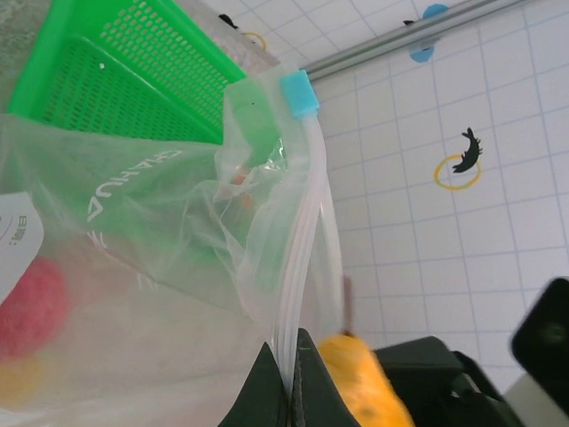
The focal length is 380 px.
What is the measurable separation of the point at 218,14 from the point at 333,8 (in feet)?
0.677

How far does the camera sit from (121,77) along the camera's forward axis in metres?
0.452

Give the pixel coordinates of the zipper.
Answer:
(301, 226)

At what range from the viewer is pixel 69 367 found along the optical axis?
0.322m

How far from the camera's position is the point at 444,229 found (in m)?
0.715

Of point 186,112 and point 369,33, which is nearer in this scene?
point 186,112

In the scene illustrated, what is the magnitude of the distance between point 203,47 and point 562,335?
44.2 centimetres

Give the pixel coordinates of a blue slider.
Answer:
(299, 92)

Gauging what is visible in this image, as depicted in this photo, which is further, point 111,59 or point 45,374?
point 111,59

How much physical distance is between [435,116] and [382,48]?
180 millimetres

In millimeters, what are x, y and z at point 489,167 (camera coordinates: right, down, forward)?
(370, -82, 685)

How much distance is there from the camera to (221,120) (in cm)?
55.9

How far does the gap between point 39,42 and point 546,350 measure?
1.197ft

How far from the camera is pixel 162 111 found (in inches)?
19.65

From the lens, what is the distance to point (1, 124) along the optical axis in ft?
1.061

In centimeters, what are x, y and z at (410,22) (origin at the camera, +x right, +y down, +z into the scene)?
(24.8, -37.3, 74.5)

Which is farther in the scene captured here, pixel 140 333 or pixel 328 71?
pixel 328 71

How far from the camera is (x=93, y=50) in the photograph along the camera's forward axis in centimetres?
42.5

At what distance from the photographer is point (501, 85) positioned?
685 mm
